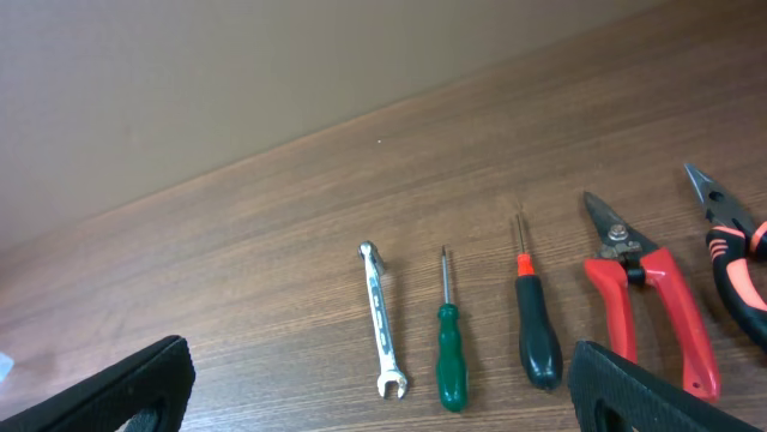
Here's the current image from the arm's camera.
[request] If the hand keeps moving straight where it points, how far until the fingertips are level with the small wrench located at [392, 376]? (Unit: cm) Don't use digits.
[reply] twelve centimetres
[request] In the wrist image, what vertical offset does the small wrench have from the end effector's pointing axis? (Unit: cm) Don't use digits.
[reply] fourteen centimetres down
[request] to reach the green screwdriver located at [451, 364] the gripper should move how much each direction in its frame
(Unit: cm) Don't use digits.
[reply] four centimetres to the right; eleven centimetres down; eleven centimetres forward
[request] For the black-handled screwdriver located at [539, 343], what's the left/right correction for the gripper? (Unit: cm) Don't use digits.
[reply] nine centimetres to the right
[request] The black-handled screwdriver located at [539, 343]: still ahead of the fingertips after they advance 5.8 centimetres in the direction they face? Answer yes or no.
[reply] yes
